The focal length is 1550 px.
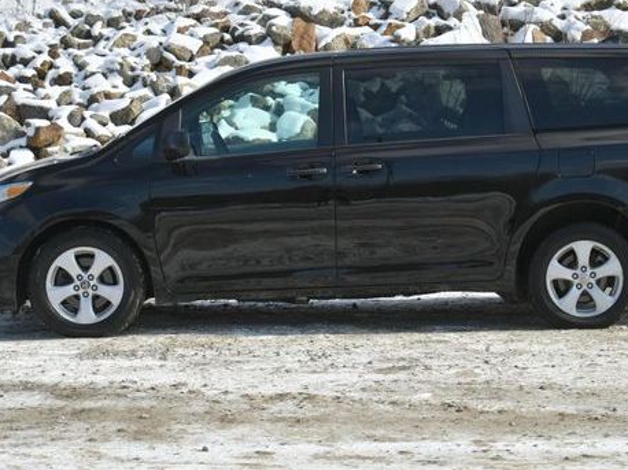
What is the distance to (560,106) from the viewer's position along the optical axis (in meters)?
9.58

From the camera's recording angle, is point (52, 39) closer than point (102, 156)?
No

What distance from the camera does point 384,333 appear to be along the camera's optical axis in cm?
947

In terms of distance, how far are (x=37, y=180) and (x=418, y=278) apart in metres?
2.40

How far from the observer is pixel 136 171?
31.1 feet

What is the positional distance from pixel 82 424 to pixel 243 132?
9.43 feet

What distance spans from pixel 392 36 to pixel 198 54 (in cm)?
255

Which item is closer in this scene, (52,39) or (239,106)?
(239,106)

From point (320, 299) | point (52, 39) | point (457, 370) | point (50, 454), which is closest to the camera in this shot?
point (50, 454)

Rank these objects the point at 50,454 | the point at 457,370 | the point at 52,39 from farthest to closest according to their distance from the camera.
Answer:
the point at 52,39, the point at 457,370, the point at 50,454

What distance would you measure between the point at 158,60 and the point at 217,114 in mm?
10577

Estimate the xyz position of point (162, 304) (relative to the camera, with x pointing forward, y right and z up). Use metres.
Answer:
(9.88, -0.96, -0.44)

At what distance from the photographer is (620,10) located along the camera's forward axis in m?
21.3

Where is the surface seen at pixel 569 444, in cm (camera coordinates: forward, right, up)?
(663, 109, -90)

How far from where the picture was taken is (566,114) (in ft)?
31.4

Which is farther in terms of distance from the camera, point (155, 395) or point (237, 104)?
point (237, 104)

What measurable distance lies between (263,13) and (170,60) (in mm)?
1800

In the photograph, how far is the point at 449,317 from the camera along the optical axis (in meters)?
10.1

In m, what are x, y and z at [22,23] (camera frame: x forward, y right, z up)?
(21.30, -3.98, 2.88)

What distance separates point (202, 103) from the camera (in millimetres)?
9569

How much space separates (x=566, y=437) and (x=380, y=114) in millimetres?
3255

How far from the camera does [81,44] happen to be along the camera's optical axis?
20.8 m

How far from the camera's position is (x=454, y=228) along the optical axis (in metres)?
9.39
